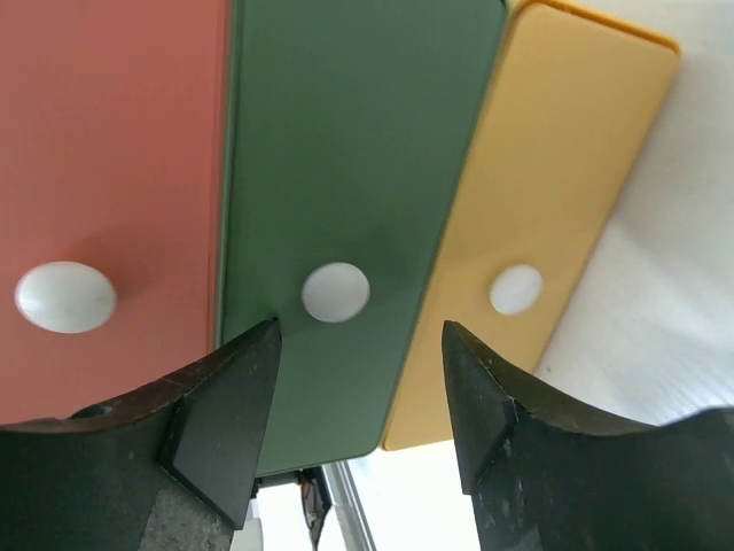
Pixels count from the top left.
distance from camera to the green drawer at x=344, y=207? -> 5.3 in
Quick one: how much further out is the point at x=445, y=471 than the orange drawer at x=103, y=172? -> 7.2 in
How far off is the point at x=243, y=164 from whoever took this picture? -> 4.6 in
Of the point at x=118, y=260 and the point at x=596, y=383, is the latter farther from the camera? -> yes
